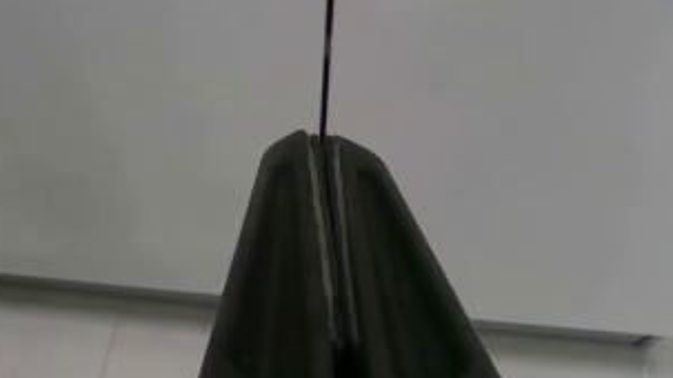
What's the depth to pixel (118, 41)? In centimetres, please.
48.8cm
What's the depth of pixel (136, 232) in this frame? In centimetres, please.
67.7cm
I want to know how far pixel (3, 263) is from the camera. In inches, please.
28.6in
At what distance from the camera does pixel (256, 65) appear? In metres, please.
0.508m
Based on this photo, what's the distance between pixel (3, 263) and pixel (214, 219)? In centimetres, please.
24.8cm
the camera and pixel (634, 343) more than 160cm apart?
nope
